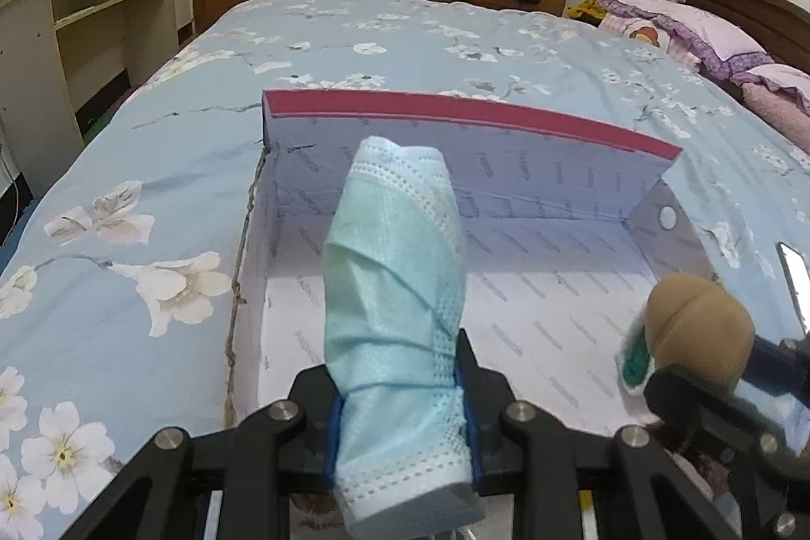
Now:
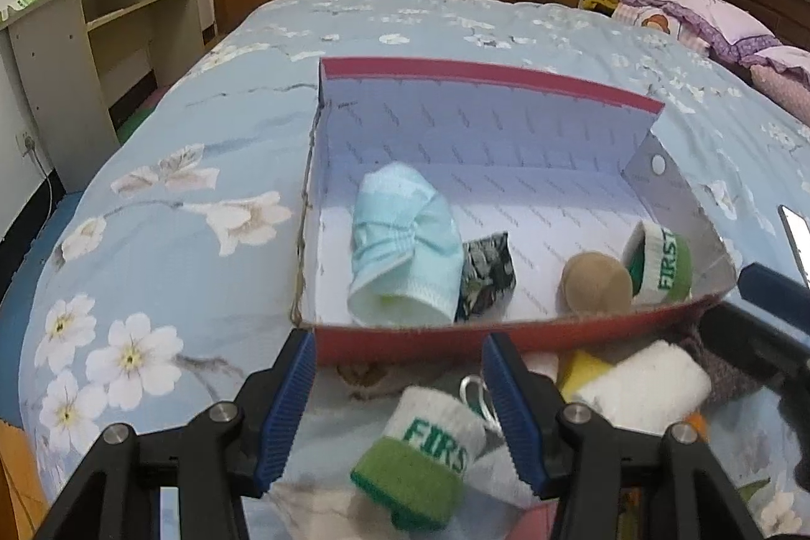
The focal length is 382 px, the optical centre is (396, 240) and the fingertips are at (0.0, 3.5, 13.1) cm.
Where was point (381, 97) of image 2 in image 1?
[341, 140]
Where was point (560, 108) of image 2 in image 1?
[562, 152]
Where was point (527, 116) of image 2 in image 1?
[521, 161]
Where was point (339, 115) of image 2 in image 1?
[289, 160]
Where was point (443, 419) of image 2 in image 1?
out of view
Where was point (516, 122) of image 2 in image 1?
[508, 167]
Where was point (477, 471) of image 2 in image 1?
out of view
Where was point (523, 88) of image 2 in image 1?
[520, 130]
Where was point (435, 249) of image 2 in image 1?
[400, 341]
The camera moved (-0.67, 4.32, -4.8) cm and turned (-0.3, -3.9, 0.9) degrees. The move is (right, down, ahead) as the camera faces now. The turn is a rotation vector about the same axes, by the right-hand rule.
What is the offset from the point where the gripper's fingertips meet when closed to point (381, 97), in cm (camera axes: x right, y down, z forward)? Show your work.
Match in image 1: (341, 140)
Lens distortion: too large to triangulate
Estimated depth ≈ 25.0 cm
Right of the camera ≈ -1.1 cm
Down from the camera ≈ -9.8 cm
Offset = (right, down, depth) − fingertips = (-1.1, -9.8, 25.0) − (0.0, 3.5, 13.1) = (-1.1, -13.3, 11.9) cm
Is that point where the fingertips would close? no
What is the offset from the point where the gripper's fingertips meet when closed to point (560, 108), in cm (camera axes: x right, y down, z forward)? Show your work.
Match in image 1: (562, 152)
Lens distortion: too large to triangulate
Estimated depth ≈ 26.0 cm
Right of the camera ≈ 12.5 cm
Down from the camera ≈ -10.1 cm
Offset = (right, down, depth) − fingertips = (12.5, -10.1, 26.0) − (0.0, 3.5, 13.1) = (12.5, -13.6, 12.9) cm
Is that point where the fingertips would close? no
